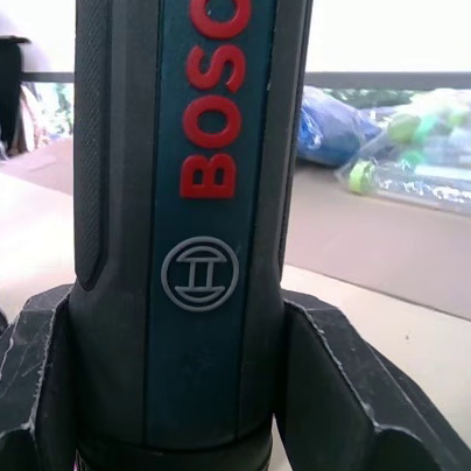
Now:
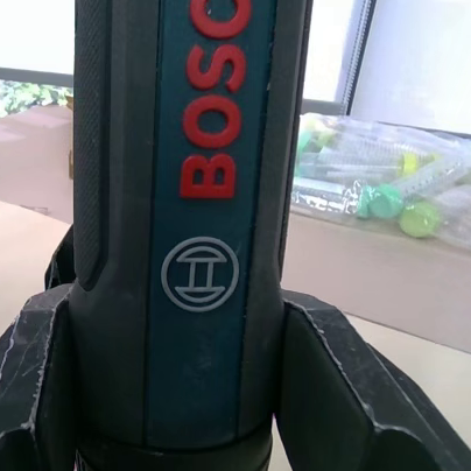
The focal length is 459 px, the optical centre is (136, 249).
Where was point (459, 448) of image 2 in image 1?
on the gripper
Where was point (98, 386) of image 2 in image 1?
on the gripper
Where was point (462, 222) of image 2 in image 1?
out of view
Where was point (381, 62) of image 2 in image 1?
out of view
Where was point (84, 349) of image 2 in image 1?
on the gripper
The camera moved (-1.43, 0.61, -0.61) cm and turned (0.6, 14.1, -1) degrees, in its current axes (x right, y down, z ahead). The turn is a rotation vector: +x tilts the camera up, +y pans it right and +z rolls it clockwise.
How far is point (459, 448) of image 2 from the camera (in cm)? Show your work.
In image 1: it moves with the camera, so can't triangulate
Depth by eye ≈ 5.6 cm
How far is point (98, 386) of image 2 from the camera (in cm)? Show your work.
In image 1: it moves with the camera, so can't triangulate
Depth by eye ≈ 7.6 cm
